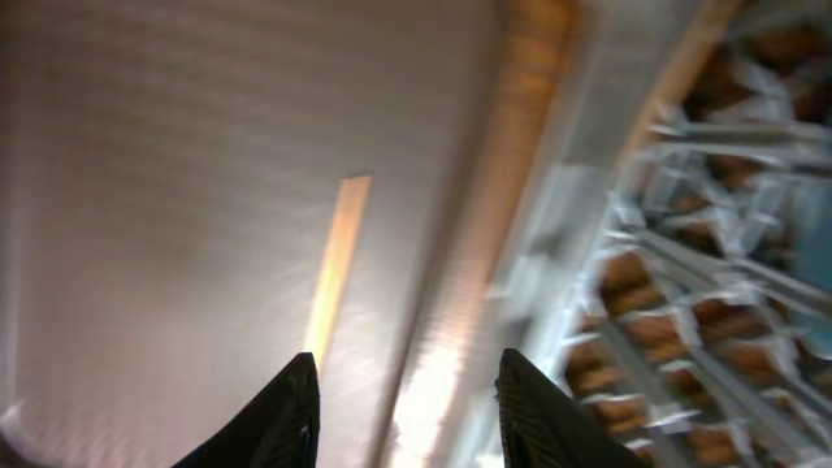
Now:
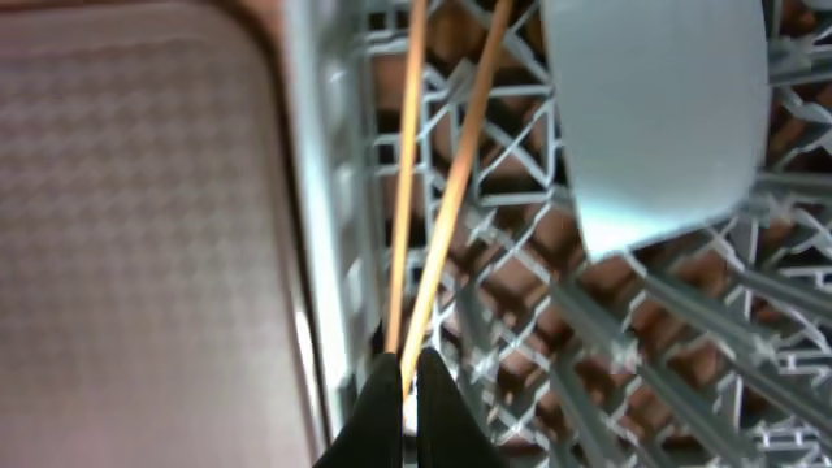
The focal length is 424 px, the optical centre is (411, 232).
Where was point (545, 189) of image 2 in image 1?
[728, 255]
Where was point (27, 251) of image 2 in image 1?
[185, 134]
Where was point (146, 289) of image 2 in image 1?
[285, 210]
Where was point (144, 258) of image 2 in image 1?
[296, 180]
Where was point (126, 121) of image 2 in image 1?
[333, 40]
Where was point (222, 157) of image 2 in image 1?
[414, 110]
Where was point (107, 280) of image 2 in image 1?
[250, 188]
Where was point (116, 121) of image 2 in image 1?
[322, 37]
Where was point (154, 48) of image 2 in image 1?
out of view
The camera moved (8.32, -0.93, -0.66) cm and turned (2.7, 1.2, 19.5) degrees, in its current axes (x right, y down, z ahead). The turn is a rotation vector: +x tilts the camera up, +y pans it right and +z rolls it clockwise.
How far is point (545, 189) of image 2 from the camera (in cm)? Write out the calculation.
Match in image 1: (728, 255)
Lens distortion: small
With the camera's turn undone = (728, 255) rotated by (-2.7, -1.2, -19.5) degrees = (707, 170)
Disparity in x = 707 - 545 = 162 px
Pixels from centre = 707 - 411 = 296 px
Depth = (focal length · move right - pixels from centre · move ahead) / disparity = (424 · 8.32 - 296 · (-0.66)) / 162 = (3527.68 - (-195.36)) / 162 = 3723.04 / 162 = 23.0 cm
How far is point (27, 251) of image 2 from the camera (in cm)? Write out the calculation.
Match in image 1: (185, 134)
Lens distortion: small
With the camera's turn undone = (185, 134) rotated by (-2.7, -1.2, -19.5) degrees = (158, 236)
Disparity in x = 158 - 27 = 131 px
Pixels from centre = 158 - 411 = -253 px
Depth = (focal length · move right - pixels from centre · move ahead) / disparity = (424 · 8.32 - (-253) · (-0.66)) / 131 = (3527.68 - 166.98) / 131 = 3360.7 / 131 = 25.7 cm
